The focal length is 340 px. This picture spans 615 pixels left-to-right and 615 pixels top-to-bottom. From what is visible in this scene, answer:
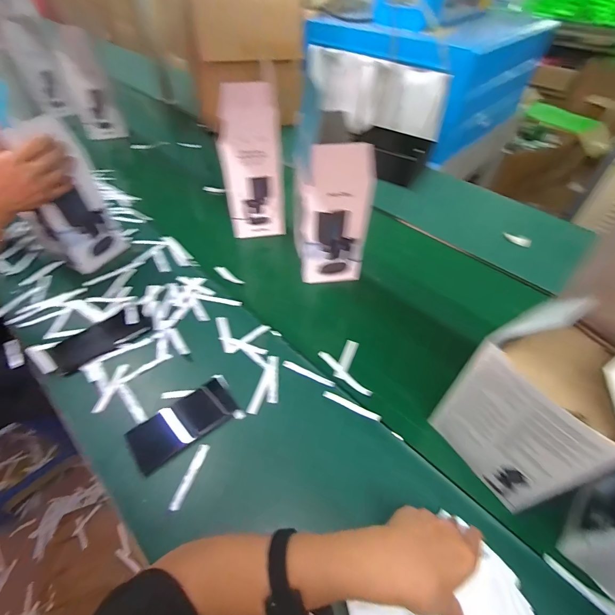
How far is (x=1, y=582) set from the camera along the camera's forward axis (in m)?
0.990

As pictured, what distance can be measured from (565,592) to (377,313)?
522mm

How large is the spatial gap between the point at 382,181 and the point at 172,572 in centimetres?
106.4

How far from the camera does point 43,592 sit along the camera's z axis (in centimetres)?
92.4

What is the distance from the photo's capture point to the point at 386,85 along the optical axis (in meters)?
1.375

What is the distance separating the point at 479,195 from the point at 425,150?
25.1 centimetres

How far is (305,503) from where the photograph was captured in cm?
50.7

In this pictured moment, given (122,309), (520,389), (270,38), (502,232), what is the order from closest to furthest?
(520,389) < (122,309) < (502,232) < (270,38)

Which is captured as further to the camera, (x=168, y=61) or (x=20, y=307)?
(x=168, y=61)

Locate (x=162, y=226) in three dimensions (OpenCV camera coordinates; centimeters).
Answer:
(-76.7, -42.8, 178.5)

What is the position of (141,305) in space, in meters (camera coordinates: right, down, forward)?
(-0.341, -0.004, 0.691)

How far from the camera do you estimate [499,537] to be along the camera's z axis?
444mm

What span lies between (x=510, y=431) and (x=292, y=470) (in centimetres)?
31.5

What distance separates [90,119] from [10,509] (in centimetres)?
136.0

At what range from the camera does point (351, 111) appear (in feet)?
4.923

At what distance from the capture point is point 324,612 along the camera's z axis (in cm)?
33.9

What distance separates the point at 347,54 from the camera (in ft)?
4.731

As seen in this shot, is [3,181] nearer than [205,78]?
Yes

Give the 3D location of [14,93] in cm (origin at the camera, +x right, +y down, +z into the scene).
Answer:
(-110.0, -80.2, 126.2)

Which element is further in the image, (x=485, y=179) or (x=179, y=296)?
(x=485, y=179)

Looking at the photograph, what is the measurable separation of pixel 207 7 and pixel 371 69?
66.0 cm

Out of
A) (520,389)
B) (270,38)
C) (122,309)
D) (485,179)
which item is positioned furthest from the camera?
(485,179)

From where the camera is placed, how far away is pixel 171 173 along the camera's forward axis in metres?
1.698
